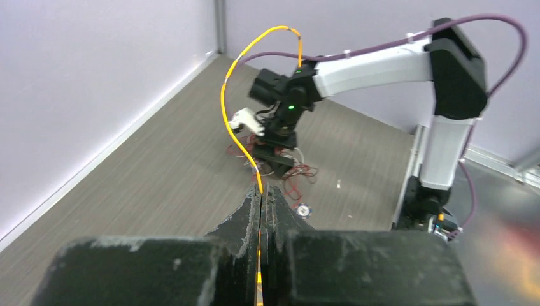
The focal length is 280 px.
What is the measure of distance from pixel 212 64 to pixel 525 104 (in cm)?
90.4

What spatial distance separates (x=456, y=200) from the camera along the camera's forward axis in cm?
72.0

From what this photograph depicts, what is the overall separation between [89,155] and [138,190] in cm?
16.5

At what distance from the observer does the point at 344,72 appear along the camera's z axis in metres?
0.456

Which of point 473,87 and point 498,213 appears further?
point 498,213

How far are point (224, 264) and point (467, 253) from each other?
0.790 metres

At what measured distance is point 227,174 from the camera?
0.704m

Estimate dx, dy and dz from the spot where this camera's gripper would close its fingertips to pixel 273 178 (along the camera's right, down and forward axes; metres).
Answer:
(0.012, 0.045, 0.560)

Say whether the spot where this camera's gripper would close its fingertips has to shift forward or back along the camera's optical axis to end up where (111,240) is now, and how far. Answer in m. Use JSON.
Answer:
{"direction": "back", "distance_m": 0.116}

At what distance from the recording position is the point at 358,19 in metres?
0.725

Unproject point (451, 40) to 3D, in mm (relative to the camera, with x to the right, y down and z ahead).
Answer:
(264, -164, 395)

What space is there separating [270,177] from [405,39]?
430 millimetres

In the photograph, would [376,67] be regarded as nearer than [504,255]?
Yes

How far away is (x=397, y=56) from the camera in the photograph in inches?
15.91

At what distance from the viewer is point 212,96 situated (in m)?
0.861

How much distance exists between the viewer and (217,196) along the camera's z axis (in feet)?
2.184

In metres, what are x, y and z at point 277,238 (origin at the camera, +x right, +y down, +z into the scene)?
(0.002, 0.023, 0.074)

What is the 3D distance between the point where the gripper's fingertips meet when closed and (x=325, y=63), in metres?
0.391

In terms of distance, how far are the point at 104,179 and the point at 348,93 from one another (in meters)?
0.739

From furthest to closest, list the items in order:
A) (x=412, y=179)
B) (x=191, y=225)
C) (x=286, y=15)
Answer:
(x=286, y=15) > (x=412, y=179) > (x=191, y=225)

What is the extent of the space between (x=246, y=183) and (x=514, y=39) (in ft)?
2.259

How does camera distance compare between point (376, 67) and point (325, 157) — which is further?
point (325, 157)

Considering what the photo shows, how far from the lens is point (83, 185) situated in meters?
0.651

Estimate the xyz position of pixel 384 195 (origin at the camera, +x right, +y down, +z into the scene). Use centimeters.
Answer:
(29.6, 10.8, 71.1)

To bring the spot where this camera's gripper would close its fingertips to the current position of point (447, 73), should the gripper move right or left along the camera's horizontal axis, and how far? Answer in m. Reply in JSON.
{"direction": "right", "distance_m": 0.248}

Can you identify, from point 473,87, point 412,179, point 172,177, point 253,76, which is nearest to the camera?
point 473,87

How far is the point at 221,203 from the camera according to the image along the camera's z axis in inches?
25.85
